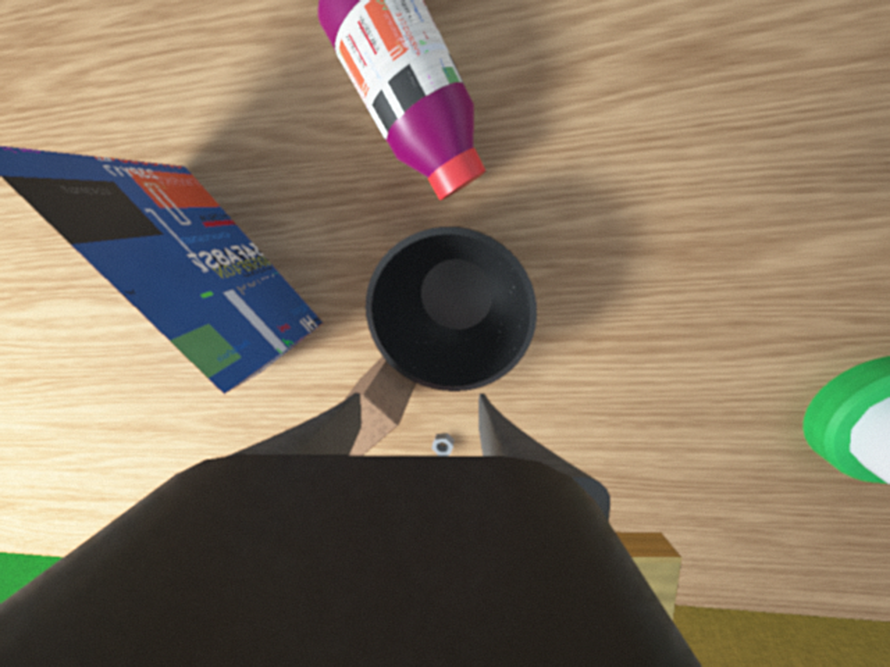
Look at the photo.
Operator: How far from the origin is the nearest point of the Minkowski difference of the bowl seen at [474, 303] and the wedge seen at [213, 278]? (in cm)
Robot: 5.7 cm.
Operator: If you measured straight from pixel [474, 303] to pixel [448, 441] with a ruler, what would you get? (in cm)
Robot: 11.8 cm.
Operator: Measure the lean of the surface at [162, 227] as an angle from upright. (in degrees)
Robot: 0°.
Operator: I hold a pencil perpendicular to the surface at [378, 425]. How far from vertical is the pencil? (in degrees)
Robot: 0°.
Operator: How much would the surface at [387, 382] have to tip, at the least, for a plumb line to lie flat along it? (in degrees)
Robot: 0°.
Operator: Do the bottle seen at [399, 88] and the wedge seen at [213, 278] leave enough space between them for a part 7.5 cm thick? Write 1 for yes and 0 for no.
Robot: 1
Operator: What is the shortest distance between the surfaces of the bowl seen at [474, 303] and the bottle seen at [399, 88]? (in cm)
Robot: 1.5 cm.
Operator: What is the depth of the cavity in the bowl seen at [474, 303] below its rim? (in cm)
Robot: 4.7 cm.
